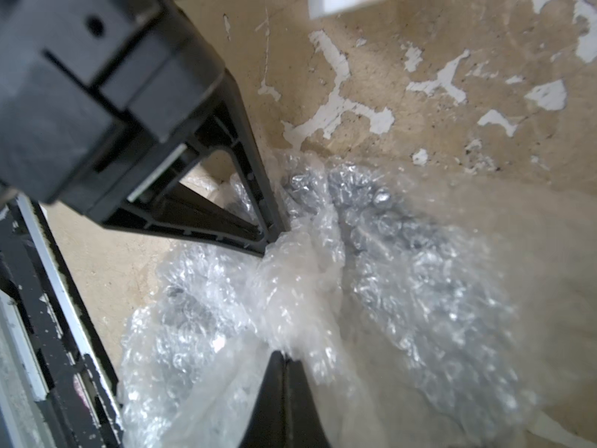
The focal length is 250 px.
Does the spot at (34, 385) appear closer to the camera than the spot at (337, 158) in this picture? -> No.
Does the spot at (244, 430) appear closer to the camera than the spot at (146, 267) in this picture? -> Yes.
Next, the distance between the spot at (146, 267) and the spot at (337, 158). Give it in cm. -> 13.7
